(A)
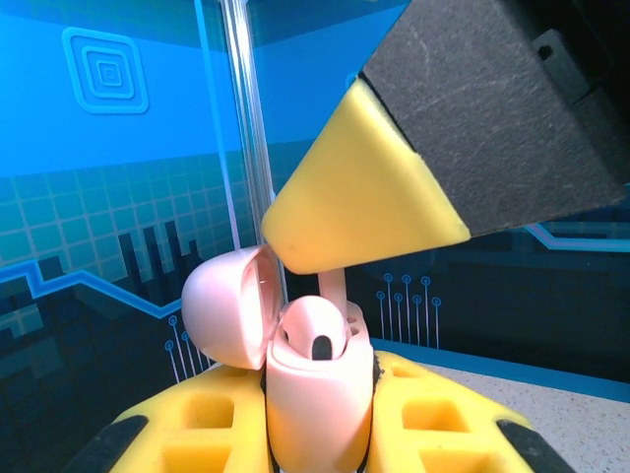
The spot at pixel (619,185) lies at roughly 6.1 cm from the camera.
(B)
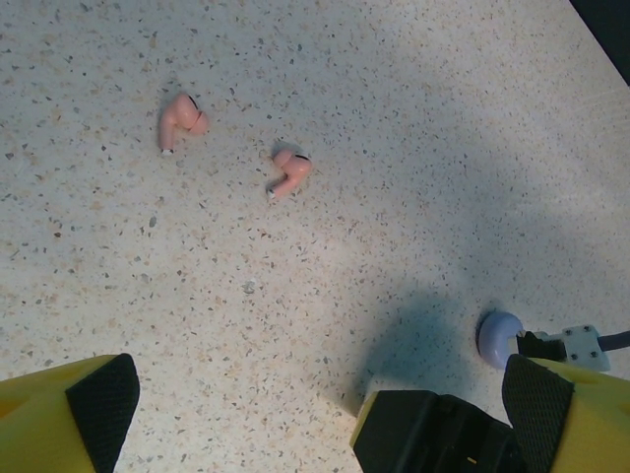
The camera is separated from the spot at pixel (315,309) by 24.5 cm.
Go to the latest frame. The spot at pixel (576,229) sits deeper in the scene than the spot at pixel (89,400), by 35.2 cm.
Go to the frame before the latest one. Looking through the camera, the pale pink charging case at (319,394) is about 6.7 cm away.
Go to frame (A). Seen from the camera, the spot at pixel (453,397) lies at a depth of 6.9 cm.
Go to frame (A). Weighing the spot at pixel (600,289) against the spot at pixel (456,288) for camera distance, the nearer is the spot at pixel (600,289).
